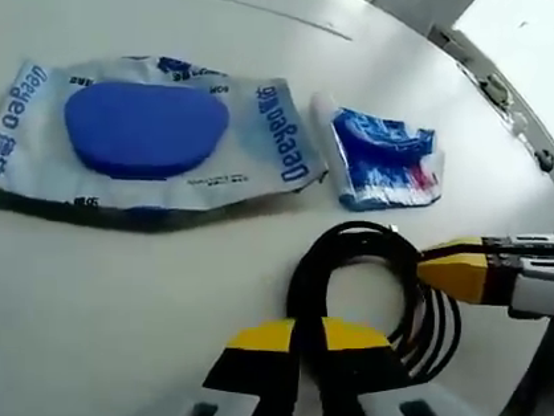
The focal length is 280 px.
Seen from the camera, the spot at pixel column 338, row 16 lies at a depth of 19.0 inches.
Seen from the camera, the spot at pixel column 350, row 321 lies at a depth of 5.7 inches.
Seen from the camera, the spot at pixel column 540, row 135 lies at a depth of 53.8 inches.
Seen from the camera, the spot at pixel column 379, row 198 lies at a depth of 8.0 inches.
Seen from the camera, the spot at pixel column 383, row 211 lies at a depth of 8.1 inches.
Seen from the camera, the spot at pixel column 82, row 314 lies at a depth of 3.7 inches.
